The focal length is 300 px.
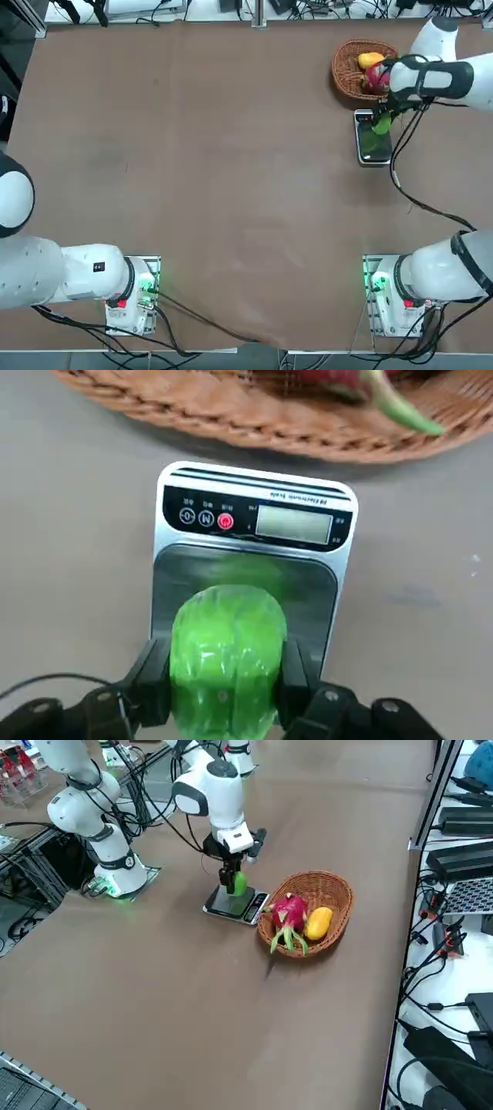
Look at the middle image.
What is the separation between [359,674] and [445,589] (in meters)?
0.104

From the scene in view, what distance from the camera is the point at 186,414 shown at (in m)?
0.166

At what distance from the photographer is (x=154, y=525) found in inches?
9.59

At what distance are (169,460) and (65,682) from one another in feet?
0.764

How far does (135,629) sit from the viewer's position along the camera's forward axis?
26.7 centimetres

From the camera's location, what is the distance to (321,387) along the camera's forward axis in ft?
0.658

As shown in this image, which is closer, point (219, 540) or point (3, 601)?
point (219, 540)

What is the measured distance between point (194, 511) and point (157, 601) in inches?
2.93

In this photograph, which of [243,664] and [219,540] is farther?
[219,540]

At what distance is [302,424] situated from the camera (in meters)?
0.167

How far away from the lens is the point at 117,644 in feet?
0.889

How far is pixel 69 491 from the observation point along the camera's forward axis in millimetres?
240

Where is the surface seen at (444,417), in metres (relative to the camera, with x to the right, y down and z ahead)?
(0.110, -0.079, 0.166)

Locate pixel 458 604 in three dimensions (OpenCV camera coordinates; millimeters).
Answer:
(176, 38, 247)

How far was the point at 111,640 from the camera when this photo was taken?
27.1 centimetres

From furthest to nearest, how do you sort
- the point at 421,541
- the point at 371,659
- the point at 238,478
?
the point at 371,659
the point at 421,541
the point at 238,478

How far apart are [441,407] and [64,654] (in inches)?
13.84

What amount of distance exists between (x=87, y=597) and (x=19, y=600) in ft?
0.214

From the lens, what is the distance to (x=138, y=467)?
0.766ft

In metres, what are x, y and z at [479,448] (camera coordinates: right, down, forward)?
(0.171, -0.081, 0.219)

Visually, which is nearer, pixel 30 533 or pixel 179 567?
pixel 179 567

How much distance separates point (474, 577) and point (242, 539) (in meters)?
0.193

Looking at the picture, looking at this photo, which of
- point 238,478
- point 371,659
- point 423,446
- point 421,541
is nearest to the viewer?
point 423,446
